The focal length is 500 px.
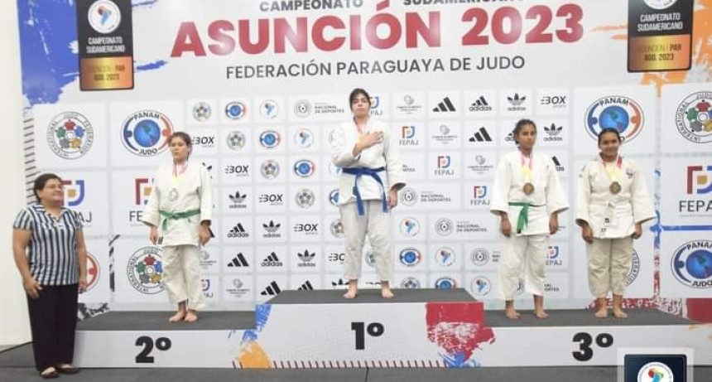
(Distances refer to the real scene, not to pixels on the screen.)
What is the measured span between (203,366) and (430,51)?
319 centimetres

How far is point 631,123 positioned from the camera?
4.36 m

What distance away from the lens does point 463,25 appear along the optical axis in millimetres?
4461

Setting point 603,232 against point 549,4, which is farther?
point 549,4

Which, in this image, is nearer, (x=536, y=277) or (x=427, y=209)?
(x=536, y=277)

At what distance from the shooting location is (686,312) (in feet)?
14.4

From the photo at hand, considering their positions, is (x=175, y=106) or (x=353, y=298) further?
(x=175, y=106)

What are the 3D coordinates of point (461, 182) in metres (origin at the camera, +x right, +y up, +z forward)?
(0.96, 0.08, 4.50)

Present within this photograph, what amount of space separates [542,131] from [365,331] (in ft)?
7.99

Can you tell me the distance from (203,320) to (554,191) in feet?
9.11

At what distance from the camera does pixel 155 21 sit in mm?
4656

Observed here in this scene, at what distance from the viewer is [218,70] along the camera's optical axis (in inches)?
182

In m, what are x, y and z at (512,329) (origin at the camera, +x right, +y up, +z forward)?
(1.05, -0.93, 3.32)

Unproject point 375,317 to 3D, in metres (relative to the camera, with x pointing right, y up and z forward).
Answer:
(0.13, -0.85, 3.34)

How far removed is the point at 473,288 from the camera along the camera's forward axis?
455cm

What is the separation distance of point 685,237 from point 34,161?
6.05 metres

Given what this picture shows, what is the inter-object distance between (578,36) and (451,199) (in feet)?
5.92

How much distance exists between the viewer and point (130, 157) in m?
4.72

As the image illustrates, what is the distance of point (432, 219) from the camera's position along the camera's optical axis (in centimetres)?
452

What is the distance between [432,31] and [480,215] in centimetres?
172

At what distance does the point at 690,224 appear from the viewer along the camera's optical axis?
4.35 meters
